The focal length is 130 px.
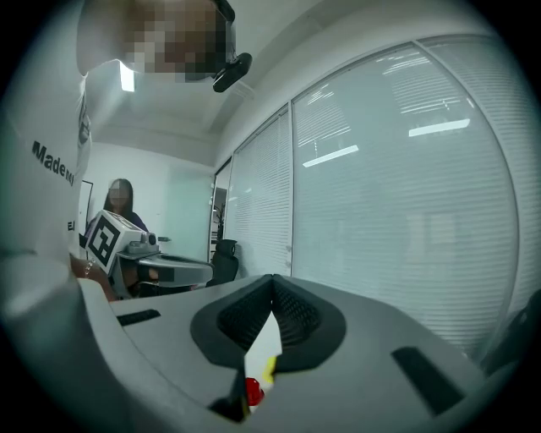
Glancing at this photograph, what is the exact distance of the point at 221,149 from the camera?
87.16 inches

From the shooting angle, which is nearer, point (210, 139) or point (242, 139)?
point (242, 139)

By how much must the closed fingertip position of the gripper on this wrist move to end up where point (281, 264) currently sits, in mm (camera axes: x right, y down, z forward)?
(76, 265, 679)

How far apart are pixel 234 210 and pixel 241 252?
490 millimetres

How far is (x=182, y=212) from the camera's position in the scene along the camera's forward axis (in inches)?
78.66

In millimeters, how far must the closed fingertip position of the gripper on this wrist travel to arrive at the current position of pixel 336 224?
547

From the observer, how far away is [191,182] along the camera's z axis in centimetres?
214.9

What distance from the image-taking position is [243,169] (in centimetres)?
139.1

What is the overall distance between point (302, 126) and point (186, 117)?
9.209ft

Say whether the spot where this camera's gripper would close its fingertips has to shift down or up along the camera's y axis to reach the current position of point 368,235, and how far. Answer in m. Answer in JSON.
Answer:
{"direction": "down", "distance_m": 0.031}

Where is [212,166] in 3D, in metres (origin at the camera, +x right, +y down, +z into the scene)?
(-1.210, -1.002, 2.422)

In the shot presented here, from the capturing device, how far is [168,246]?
1785mm

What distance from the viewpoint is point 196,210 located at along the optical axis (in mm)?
2153

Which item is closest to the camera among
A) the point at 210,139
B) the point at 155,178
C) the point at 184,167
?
the point at 155,178

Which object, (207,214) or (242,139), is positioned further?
(207,214)

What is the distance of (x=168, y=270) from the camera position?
4.84 inches

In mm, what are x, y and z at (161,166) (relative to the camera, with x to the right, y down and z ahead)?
(-2007, -890, 1849)

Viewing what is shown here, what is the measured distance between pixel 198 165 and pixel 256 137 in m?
1.616

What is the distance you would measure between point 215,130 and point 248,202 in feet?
8.180

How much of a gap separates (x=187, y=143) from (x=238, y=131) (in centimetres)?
136.1

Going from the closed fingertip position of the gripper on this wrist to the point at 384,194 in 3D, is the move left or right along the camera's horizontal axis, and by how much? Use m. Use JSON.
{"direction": "right", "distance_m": 0.449}

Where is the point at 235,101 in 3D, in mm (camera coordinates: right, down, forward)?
(-657, -2074, 1861)

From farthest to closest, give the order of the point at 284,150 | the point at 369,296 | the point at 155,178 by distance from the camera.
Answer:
the point at 155,178, the point at 284,150, the point at 369,296

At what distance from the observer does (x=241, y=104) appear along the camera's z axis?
1862 mm

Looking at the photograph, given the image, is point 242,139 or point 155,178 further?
point 155,178

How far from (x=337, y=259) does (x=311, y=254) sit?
5.64 inches

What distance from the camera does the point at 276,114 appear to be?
1028 millimetres
